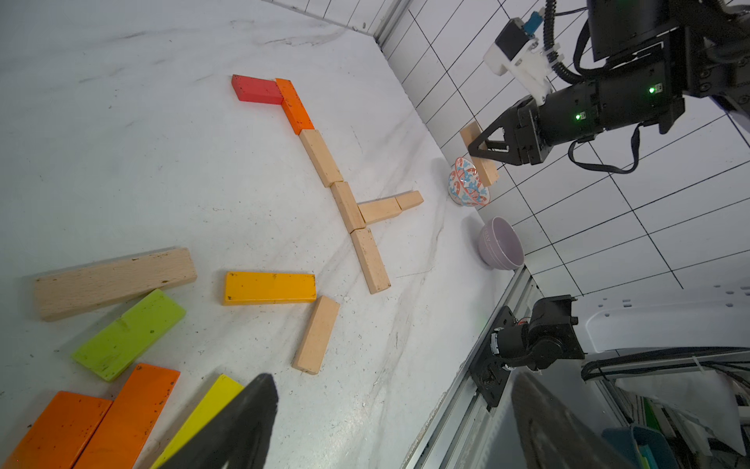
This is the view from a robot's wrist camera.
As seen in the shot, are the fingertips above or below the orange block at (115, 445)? Above
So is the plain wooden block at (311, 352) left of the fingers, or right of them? Left
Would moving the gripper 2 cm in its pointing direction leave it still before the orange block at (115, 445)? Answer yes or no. Yes
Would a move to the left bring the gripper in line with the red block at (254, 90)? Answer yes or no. Yes
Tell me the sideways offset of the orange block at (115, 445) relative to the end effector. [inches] Left by 7.1 in
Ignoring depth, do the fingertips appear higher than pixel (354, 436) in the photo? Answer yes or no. Yes
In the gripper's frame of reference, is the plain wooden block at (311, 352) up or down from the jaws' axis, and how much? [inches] Down by 5.4 in
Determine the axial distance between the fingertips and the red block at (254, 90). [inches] 13.9 in
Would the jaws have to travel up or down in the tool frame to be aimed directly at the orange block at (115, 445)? Down
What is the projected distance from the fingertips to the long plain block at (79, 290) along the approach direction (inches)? 3.7 in
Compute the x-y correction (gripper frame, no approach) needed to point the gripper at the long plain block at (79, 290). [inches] Left by 8.9 in, down by 1.3 in
